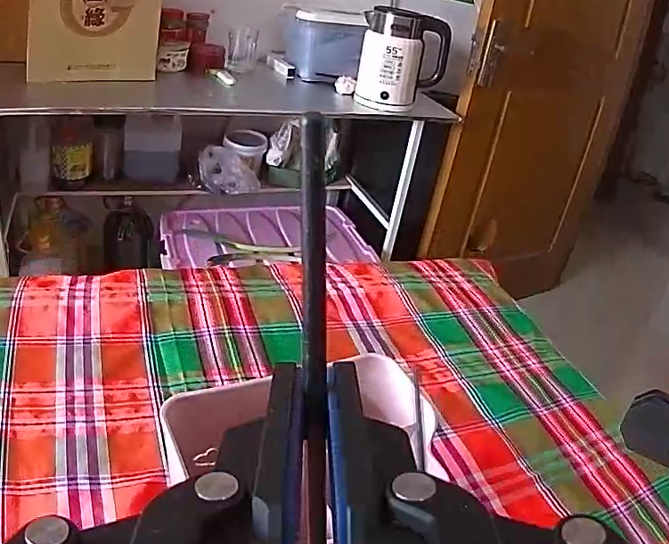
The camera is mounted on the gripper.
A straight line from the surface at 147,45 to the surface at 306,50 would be 0.42 m long.
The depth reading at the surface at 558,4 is 1.30 m.
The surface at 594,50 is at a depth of 1.48 m.
